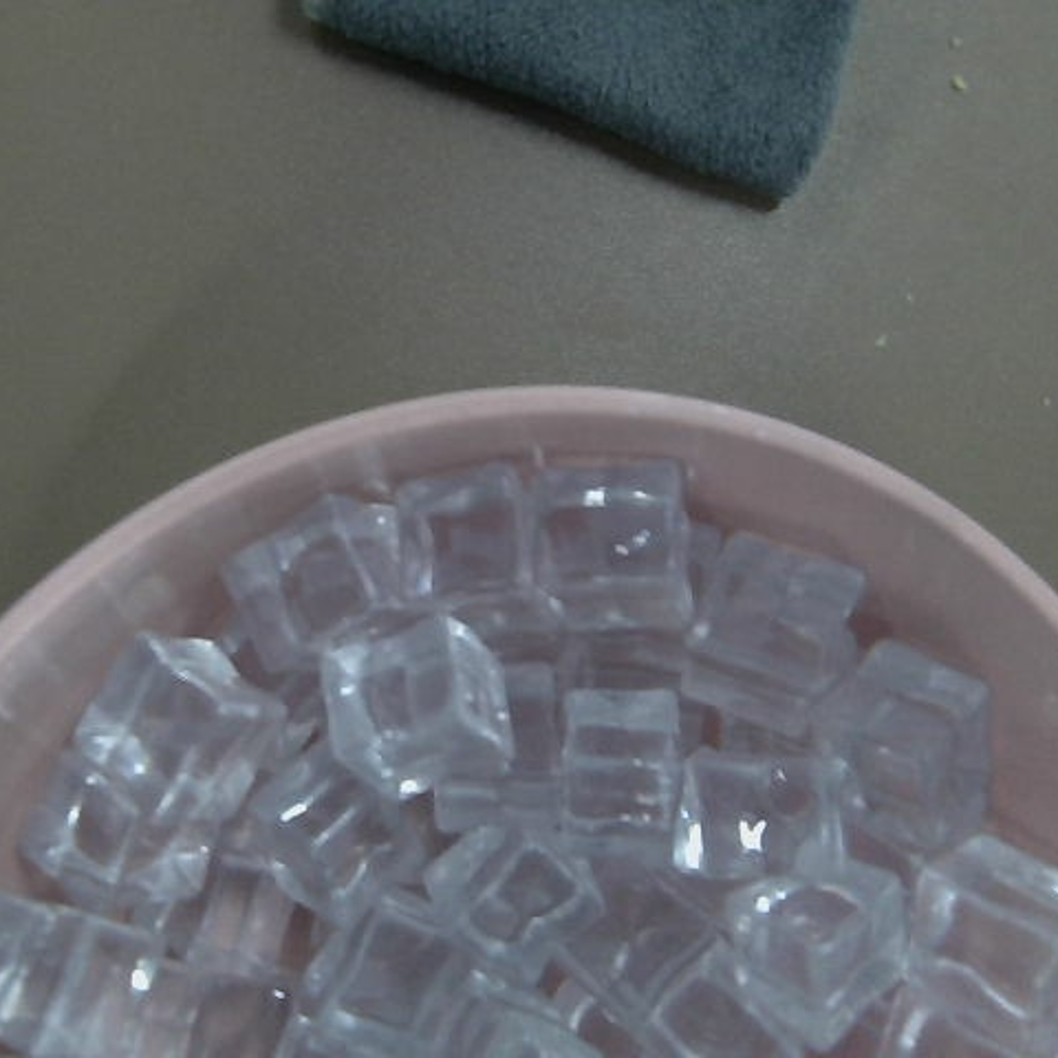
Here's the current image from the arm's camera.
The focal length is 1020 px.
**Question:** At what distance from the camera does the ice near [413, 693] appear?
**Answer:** 165 mm

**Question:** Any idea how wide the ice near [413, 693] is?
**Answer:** 29 mm

